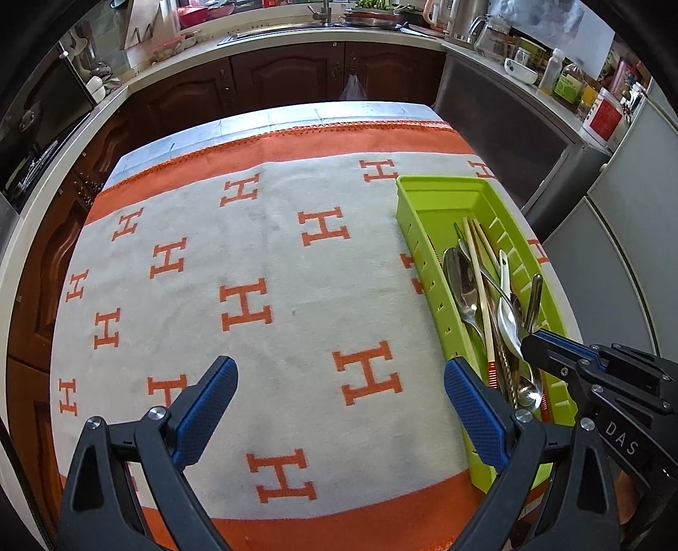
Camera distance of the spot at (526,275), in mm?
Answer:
209 millimeters
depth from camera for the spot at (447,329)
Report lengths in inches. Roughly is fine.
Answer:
8 inches
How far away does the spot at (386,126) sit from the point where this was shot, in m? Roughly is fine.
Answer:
0.36 meters
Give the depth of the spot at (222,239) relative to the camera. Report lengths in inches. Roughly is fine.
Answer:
10 inches
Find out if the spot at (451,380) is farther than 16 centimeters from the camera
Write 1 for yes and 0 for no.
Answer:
0
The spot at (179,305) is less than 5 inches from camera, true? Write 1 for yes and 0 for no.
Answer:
0
